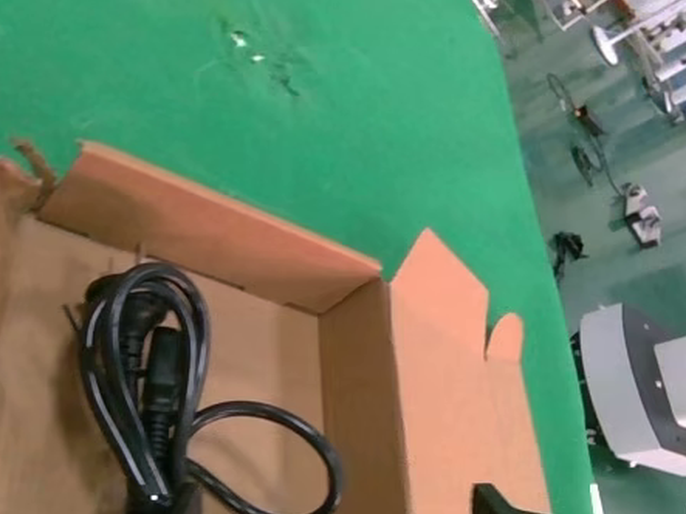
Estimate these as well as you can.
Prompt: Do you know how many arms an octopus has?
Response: An octopus has eight arms.

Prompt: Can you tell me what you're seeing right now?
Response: I see an open cardboard box with a coiled black cable inside, resting on a green surface, with a greenish floor and some equipment off to the right.

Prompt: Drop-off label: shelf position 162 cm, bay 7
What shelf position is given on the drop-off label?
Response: The shelf position is 162 cm.

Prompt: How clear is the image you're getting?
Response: It's evenly lit but a bit soft, with little fine detail.

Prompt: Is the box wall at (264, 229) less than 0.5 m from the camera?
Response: yes

